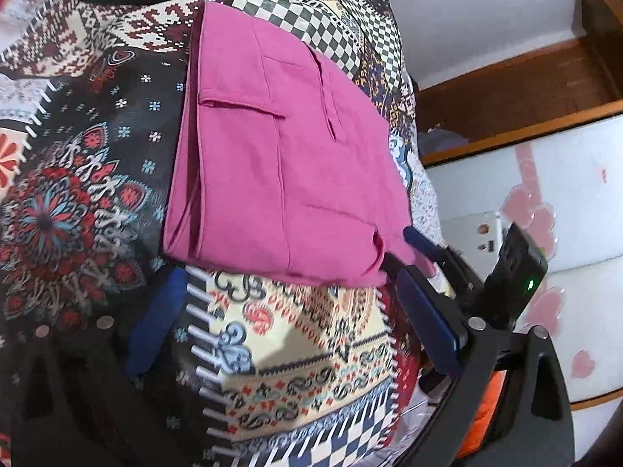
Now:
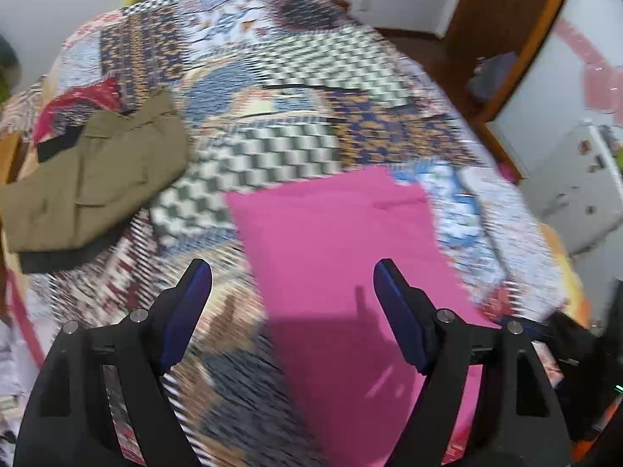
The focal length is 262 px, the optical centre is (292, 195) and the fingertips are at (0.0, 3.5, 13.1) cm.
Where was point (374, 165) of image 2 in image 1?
[369, 101]
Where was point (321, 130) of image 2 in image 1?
[357, 52]
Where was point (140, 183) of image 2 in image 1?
out of view
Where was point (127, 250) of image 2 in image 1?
[190, 4]
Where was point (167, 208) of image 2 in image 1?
[248, 3]
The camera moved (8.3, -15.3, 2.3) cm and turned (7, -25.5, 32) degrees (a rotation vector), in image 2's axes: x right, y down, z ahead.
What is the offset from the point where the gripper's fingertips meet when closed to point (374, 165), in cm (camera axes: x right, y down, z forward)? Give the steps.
Match in image 1: (369, 101)
Lens distortion: too large to triangulate
Depth: about 30.3 cm
Right of the camera: about 9.8 cm
Down from the camera: about -3.6 cm
Offset = (right, down, depth) - fingertips = (9.8, -3.6, 30.3) - (0.0, 3.5, 13.1) = (9.8, -7.1, 17.2) cm
Would the fingertips close on that exact spot? no
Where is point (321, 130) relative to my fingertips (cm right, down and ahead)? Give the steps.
Match in image 1: (357, 52)
Lens distortion: too large to triangulate
Depth: about 28.3 cm
Right of the camera: about 3.1 cm
Down from the camera: about -7.2 cm
Offset = (right, down, depth) - fingertips = (3.1, -7.2, 28.3) - (0.0, 3.5, 13.1) = (3.1, -10.7, 15.2) cm
Would the fingertips close on that exact spot? no
